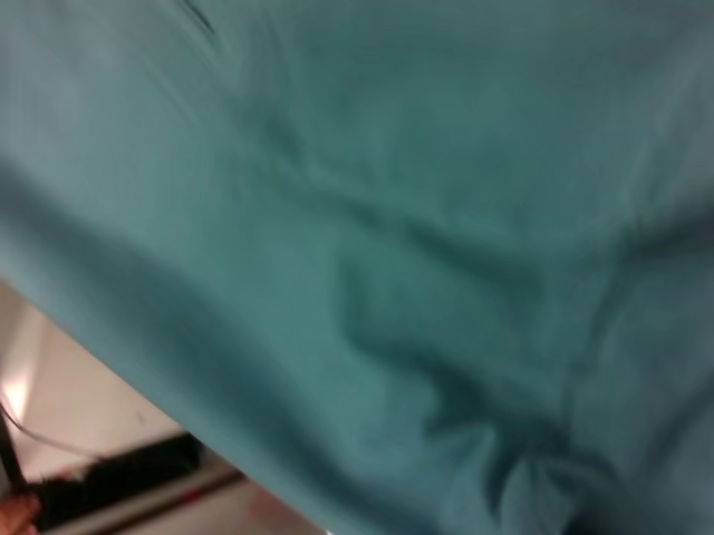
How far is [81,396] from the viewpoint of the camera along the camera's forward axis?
32.22 inches

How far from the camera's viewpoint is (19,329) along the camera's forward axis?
72.6 centimetres

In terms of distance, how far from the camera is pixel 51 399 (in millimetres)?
788

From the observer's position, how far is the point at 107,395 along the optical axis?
85.3 cm

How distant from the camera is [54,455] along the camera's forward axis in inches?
33.36

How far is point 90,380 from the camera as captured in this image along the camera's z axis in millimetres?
812

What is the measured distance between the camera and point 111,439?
0.91 meters

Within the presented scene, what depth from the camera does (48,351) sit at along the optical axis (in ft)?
2.42
